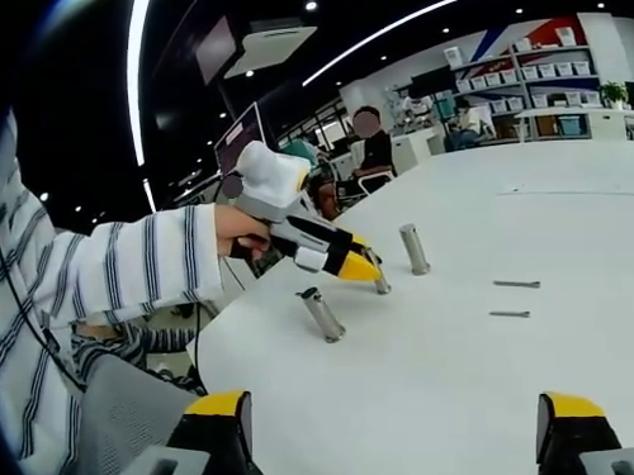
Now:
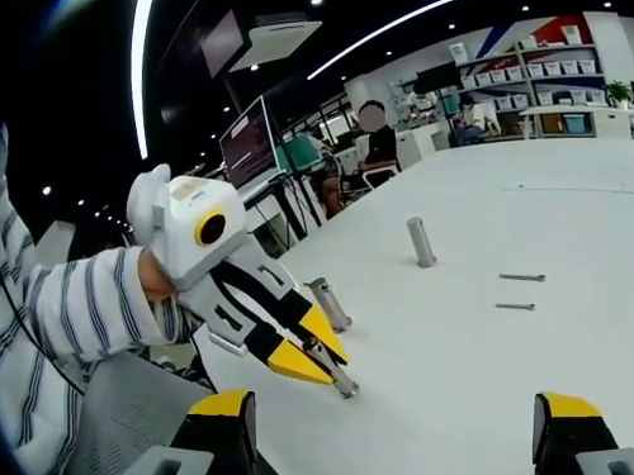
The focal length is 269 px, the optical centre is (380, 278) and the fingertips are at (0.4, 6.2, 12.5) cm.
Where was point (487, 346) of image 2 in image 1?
[480, 354]
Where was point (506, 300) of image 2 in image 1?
[500, 308]
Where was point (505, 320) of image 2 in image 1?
[500, 327]
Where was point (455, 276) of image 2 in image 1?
[449, 283]
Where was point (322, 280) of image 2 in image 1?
[314, 290]
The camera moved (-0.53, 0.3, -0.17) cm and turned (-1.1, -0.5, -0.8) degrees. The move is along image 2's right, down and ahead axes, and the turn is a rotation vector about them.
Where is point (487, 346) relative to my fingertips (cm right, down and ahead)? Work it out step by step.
Same point in image 1: (480, 354)
Lens distortion: small
Corrected for the turn = (480, 354) rotated by (1.1, 0.5, 0.8) degrees = (481, 350)
Shift in x = 481 − 487 = -6 px, too small to triangulate
Depth ≈ 21.2 cm
Right of the camera ≈ 9.2 cm
Down from the camera ≈ 5.8 cm
From the fingertips = (right, down, depth) − fingertips = (9.2, 5.8, 21.2) − (0.4, 6.2, 12.5) = (8.8, -0.4, 8.7) cm
Would the fingertips close on that exact spot? no
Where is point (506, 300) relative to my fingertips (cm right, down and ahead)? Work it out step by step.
Same point in image 1: (500, 308)
Lens distortion: small
Corrected for the turn = (500, 308) rotated by (1.1, 0.5, 0.8) degrees = (502, 305)
Shift in y = 305 − 300 = 5 px, too small to triangulate
Depth ≈ 24.5 cm
Right of the camera ≈ 12.5 cm
Down from the camera ≈ 2.2 cm
From the fingertips = (right, down, depth) − fingertips = (12.5, 2.2, 24.5) − (0.4, 6.2, 12.5) = (12.1, -4.0, 12.0) cm
Would the fingertips close on that exact spot? no
